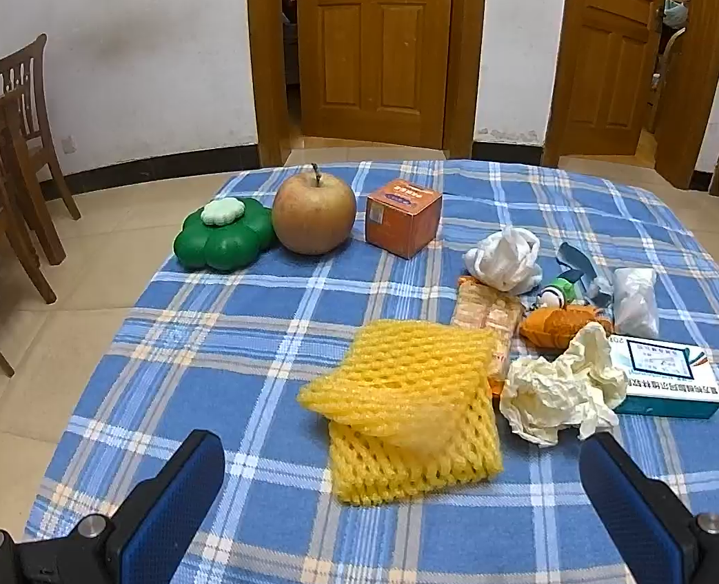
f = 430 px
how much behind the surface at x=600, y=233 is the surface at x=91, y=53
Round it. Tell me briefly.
The surface at x=91, y=53 is farther by 4 feet.

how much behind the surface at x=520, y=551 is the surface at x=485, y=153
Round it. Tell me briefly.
The surface at x=485, y=153 is farther by 6 feet.

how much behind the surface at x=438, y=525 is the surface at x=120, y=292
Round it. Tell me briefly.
The surface at x=120, y=292 is farther by 4 feet.

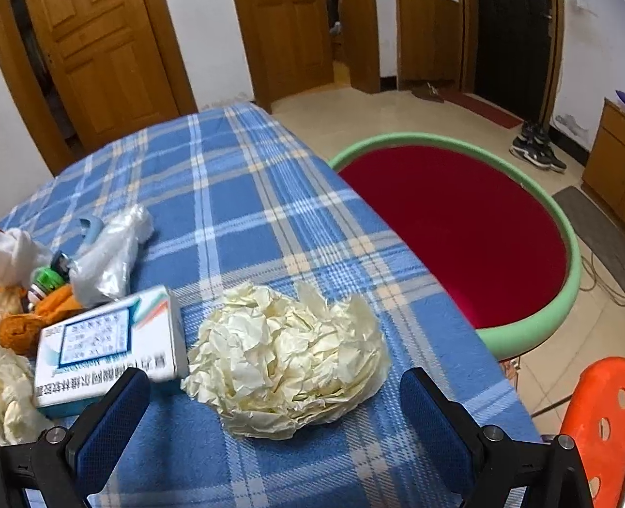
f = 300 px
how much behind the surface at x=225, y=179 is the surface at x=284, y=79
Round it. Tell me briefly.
The surface at x=284, y=79 is farther by 6 feet.

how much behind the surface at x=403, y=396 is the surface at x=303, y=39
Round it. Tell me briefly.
The surface at x=303, y=39 is farther by 6 feet.

